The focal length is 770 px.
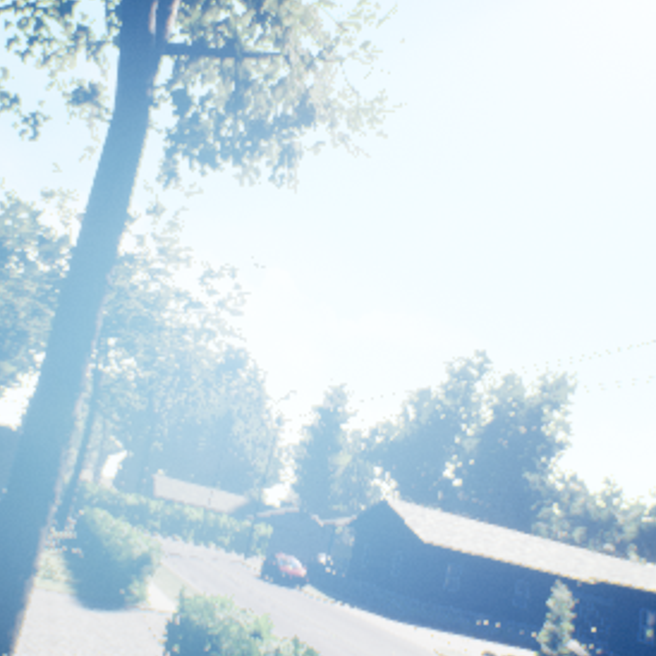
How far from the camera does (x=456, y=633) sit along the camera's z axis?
140 feet

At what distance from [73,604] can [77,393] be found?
46.7 feet

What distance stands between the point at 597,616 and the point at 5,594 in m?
44.3

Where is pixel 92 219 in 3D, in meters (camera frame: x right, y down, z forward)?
(-3.12, -1.45, 10.07)

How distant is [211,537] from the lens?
7474cm

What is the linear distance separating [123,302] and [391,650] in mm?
31105

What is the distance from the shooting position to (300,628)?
2846 centimetres

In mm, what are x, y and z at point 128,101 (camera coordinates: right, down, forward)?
(-2745, -3116, 10385)

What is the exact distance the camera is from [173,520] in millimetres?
73842

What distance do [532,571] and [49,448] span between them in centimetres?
4554

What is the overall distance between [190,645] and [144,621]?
996 cm

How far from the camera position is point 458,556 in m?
48.0

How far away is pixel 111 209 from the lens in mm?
10123

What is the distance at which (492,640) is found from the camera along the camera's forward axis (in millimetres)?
43618

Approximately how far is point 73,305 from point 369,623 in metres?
30.3

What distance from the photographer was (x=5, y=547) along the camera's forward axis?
9.10m

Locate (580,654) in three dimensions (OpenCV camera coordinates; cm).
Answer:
(1193, 1538, 3689)

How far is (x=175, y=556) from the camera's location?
1954 inches
